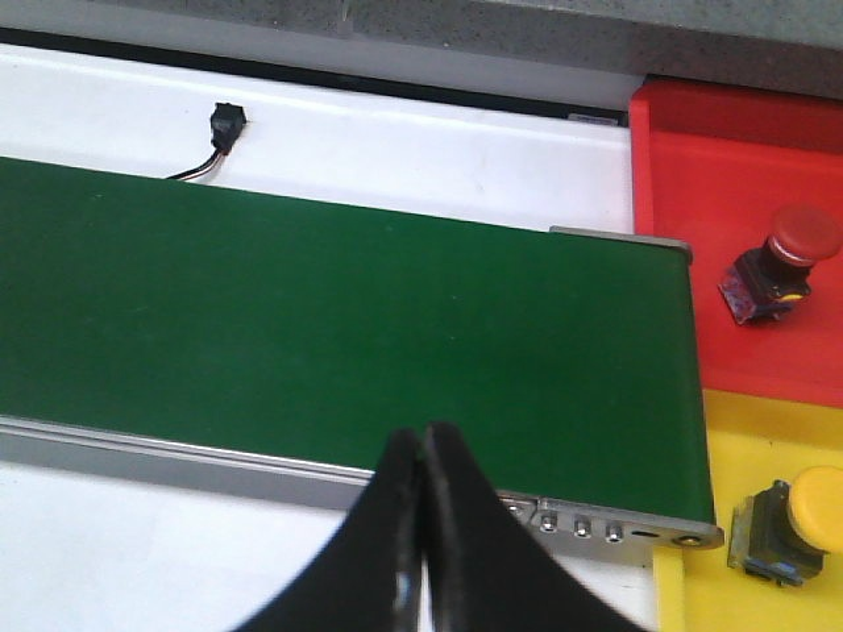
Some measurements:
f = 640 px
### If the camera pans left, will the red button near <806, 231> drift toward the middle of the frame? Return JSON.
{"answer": "no"}

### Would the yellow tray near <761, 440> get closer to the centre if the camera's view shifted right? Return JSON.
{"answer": "yes"}

